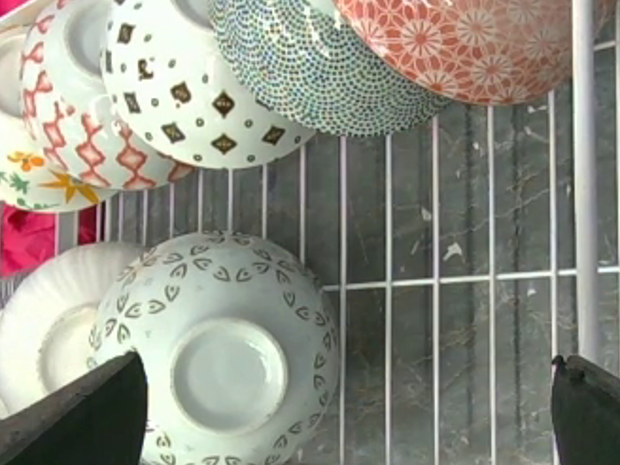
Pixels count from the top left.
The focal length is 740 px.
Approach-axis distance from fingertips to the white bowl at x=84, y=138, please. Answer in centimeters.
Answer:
20.9 cm.
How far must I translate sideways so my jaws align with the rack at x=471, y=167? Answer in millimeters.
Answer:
59 mm right.
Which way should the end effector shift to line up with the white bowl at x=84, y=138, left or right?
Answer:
Left.
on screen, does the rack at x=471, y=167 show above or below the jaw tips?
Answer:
Above.
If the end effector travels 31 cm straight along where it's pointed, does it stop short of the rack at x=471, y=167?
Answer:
No.
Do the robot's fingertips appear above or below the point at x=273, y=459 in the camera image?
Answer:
Above.
